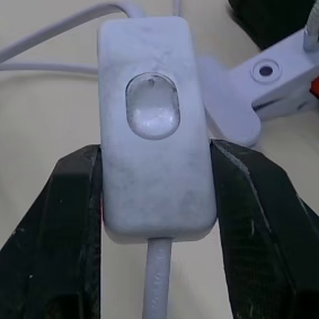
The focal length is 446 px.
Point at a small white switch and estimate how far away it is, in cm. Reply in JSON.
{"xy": [157, 128], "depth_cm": 9.5}
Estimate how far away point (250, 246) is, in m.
0.07
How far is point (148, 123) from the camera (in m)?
0.10
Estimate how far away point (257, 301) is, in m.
0.07
